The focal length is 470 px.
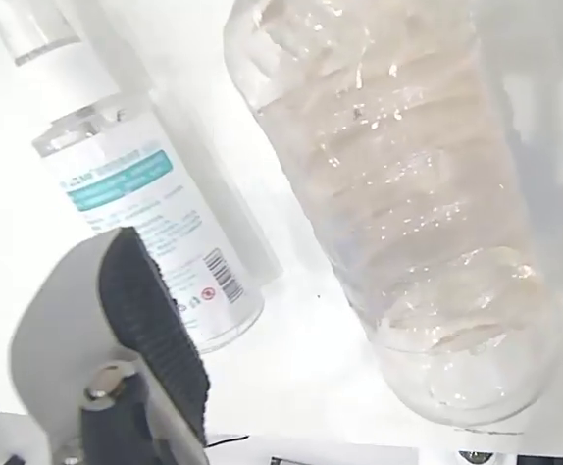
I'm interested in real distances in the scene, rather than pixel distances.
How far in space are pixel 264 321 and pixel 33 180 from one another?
0.114m

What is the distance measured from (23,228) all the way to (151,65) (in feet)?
0.342

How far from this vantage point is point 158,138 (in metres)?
0.174

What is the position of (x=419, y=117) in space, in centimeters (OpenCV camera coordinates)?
(3.3, -2.8, 11.0)

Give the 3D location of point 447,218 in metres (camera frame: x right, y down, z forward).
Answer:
(0.042, -0.004, 0.116)

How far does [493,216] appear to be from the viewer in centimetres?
11.7

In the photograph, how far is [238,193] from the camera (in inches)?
7.79

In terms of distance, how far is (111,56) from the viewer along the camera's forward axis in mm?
181

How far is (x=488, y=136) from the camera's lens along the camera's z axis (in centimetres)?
11.5

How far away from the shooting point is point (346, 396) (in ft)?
0.778

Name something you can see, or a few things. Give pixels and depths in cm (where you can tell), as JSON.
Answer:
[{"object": "spray bottle", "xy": [121, 164], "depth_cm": 16.8}, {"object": "clear bottle", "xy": [387, 155]}]

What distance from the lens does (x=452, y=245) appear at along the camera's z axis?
0.388 ft

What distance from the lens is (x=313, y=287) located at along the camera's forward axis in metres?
0.210

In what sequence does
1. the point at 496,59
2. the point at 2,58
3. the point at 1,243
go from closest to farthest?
the point at 496,59
the point at 2,58
the point at 1,243

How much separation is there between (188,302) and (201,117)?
0.069m

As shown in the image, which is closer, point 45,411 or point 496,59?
point 45,411

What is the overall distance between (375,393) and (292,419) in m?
0.051

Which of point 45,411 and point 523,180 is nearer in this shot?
point 45,411
